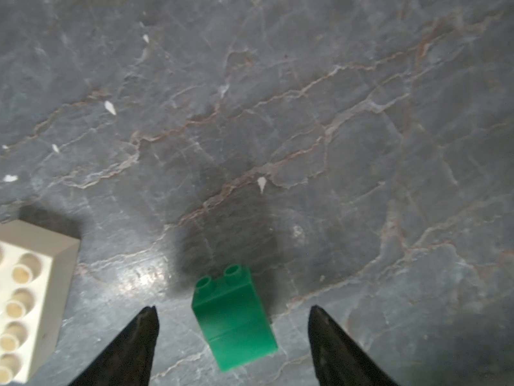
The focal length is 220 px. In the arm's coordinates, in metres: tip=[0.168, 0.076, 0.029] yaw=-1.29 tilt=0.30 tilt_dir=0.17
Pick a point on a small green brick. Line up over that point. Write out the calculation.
Small green brick: pixel (226, 306)
Spot straight below the gripper: (236, 307)
Offset right in the picture ≈ -0.005 m
Offset up in the picture ≈ 0.001 m
Picture right, in the arm's axes = (cos(yaw), sin(yaw)) = (cos(-1.29), sin(-1.29)) = (0.277, -0.961)
Picture up, in the arm's axes = (-sin(yaw), cos(yaw)) = (0.961, 0.277)
Move = offset right * picture right + offset up * picture up = -0.005 * (0.277, -0.961) + 0.001 * (0.961, 0.277) = (0.000, 0.005) m
Target = tip + move = (0.168, 0.076) + (0.000, 0.005) = (0.168, 0.081) m
Length of the move = sqrt(0.000^2 + 0.005^2) = 0.005 m
Lined up before the move (within 0.02 m)? 0.005 < 0.02, so yes
